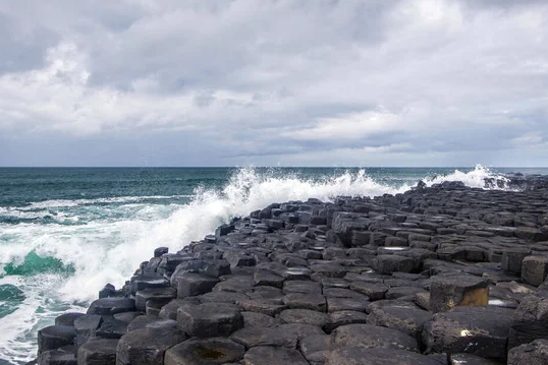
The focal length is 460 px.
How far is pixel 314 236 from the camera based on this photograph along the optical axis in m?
9.23

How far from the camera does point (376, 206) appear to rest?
12.7m

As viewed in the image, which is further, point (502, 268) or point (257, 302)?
point (502, 268)

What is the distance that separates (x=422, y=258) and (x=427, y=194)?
12.0m

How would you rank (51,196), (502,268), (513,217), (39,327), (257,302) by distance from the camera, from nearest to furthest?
(257,302), (502,268), (39,327), (513,217), (51,196)

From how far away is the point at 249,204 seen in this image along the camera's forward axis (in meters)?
19.7

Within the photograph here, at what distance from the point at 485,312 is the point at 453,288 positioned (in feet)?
1.63

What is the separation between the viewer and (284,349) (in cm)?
354

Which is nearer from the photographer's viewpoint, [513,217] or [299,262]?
[299,262]

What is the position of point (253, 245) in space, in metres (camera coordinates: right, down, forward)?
(-0.39, 1.17, 8.47)

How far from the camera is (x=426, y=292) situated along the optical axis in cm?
466

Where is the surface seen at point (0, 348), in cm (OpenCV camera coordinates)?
(-418, 254, 704)

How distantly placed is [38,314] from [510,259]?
26.6ft

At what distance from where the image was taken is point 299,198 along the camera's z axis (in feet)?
73.1

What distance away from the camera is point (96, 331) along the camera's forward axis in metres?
4.46

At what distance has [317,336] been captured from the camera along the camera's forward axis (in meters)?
3.78

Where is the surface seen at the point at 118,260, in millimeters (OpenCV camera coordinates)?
(-4494, 2273, 13278)

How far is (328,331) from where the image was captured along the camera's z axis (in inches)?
161

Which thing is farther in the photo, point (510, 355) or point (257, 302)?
point (257, 302)

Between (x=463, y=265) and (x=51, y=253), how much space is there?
477 inches

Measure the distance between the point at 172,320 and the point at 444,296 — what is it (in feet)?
7.85

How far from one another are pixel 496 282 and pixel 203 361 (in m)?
3.63

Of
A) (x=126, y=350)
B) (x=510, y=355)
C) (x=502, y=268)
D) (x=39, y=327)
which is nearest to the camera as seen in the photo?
(x=510, y=355)
